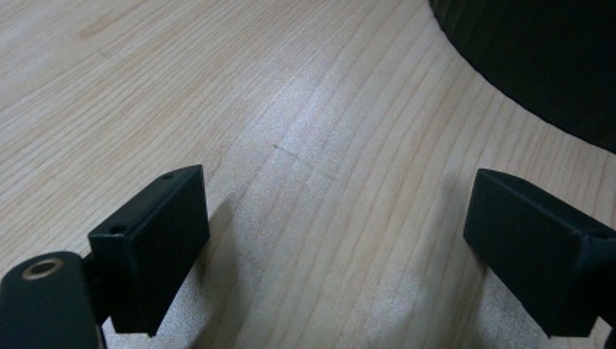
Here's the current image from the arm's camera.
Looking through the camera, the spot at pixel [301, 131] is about 11.8 centimeters away.
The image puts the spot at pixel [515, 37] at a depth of 10.8 centimeters.
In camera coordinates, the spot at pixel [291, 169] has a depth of 11.1 centimeters.
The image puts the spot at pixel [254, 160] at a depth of 11.3 centimeters.
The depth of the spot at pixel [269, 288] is 9.4 centimeters.
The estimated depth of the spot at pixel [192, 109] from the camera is 12.2 centimeters.
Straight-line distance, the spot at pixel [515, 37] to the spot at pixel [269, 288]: 11.7 centimeters.
